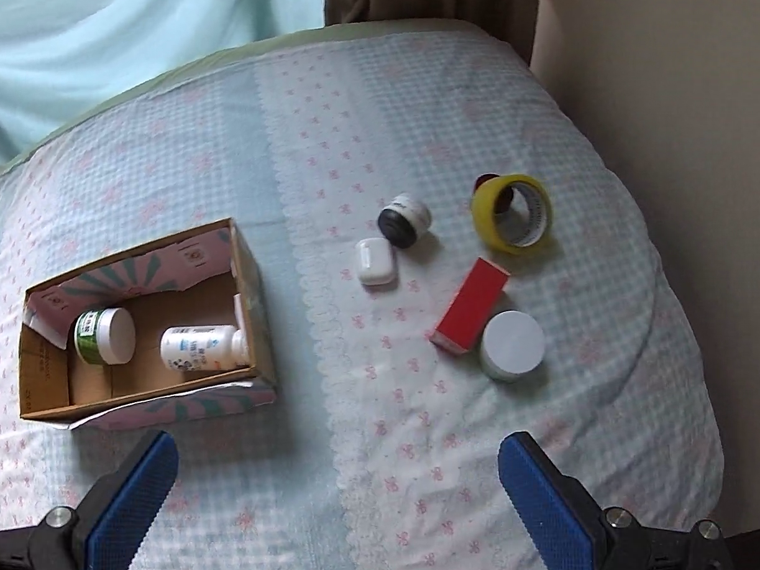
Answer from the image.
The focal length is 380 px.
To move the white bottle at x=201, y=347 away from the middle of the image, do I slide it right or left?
left
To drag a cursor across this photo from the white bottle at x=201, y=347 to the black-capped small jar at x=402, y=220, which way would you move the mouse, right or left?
right
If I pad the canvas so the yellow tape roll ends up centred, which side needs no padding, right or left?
left
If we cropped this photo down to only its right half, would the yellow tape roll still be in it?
yes
